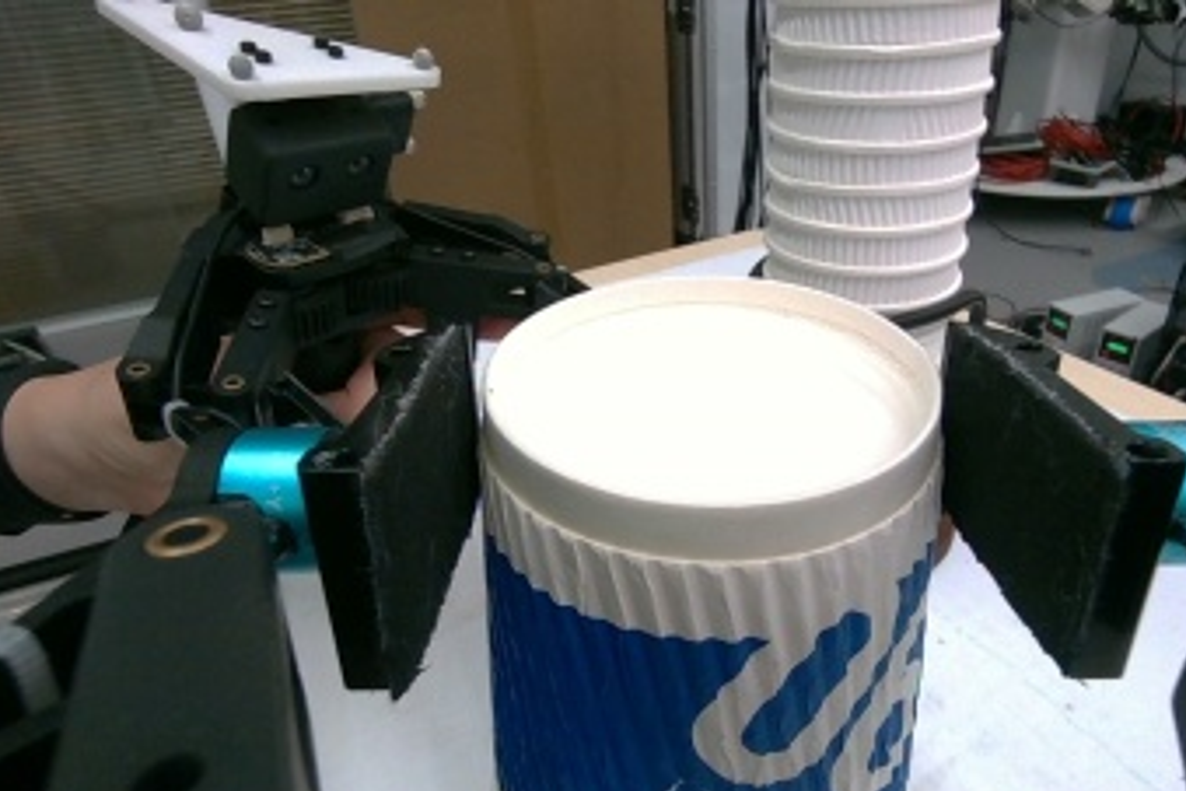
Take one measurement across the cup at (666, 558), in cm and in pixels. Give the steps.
Actual span: about 5.4 cm
Edges: (488, 558), (932, 558)
Span in pixels = 932 - 488 = 444 px
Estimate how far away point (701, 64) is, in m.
1.94
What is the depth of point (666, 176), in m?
2.06
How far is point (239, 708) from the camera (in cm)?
5.1
